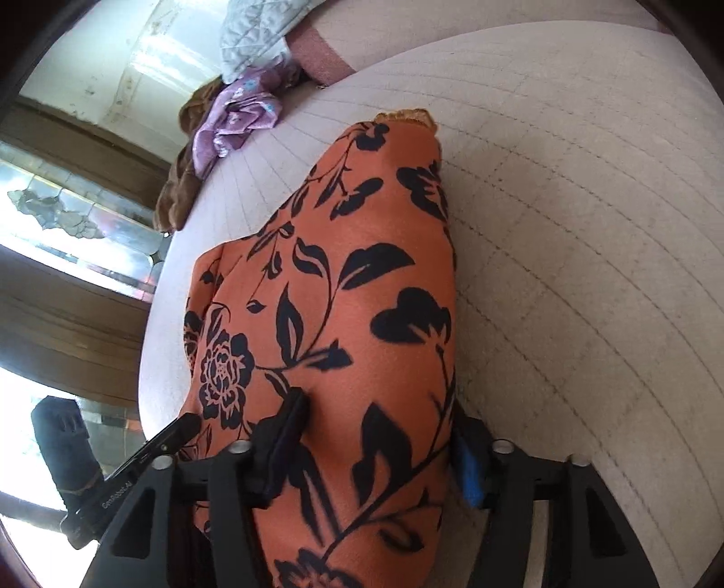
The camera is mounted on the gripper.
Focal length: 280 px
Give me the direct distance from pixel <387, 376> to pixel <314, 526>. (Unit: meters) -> 0.07
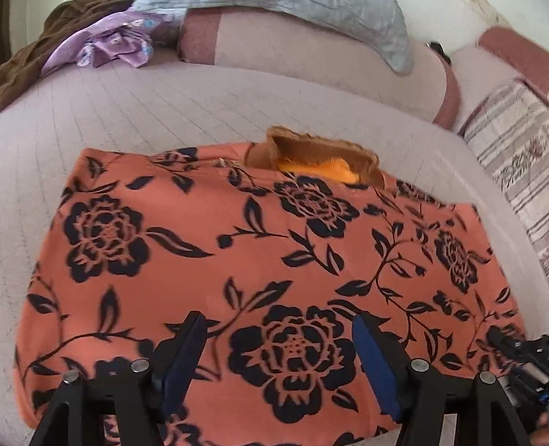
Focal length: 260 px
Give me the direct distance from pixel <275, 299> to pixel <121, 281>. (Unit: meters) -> 0.10
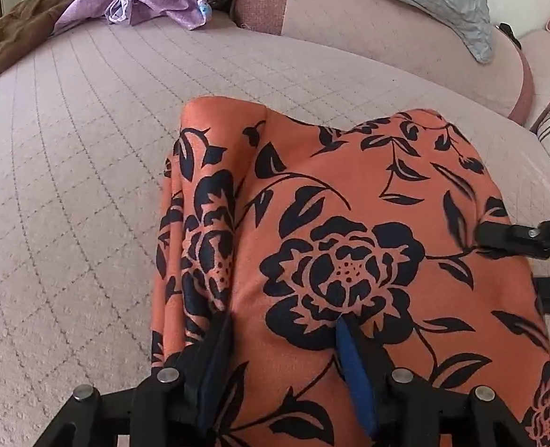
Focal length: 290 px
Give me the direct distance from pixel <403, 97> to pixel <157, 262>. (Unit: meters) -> 0.41
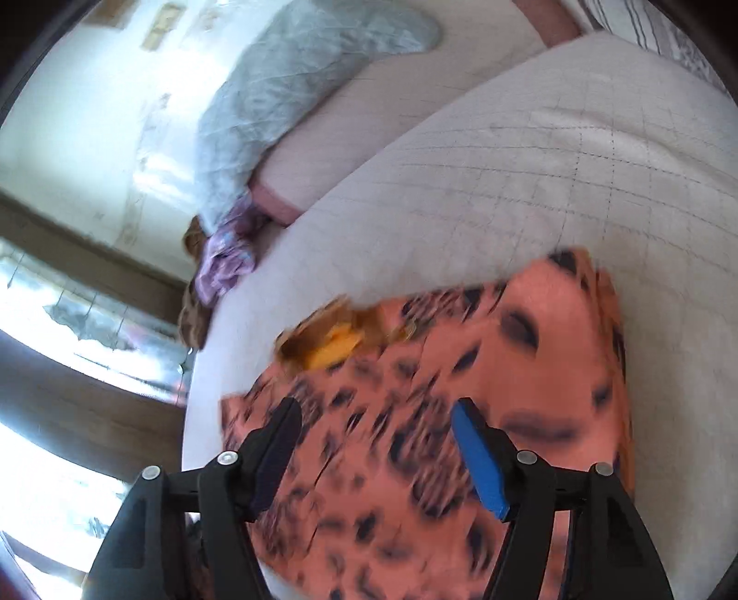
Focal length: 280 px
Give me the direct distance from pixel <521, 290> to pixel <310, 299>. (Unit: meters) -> 0.29
